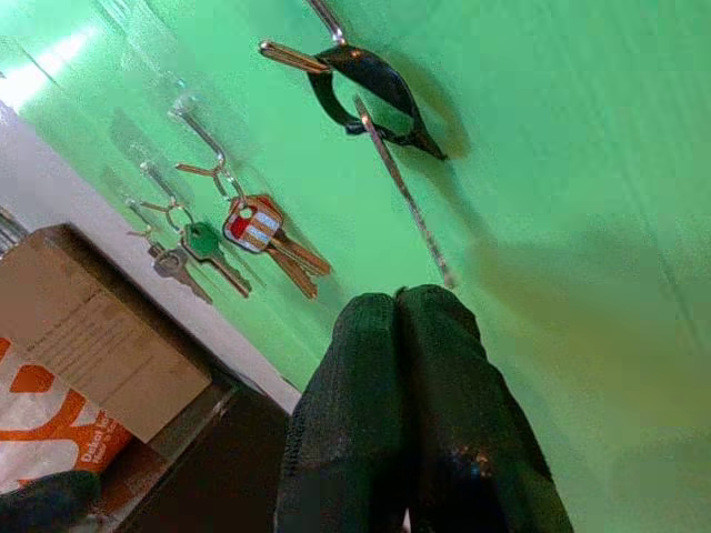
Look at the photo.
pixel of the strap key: x=378, y=89
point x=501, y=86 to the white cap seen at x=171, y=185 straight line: no white cap visible
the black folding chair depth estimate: no black folding chair in this image
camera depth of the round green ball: not visible
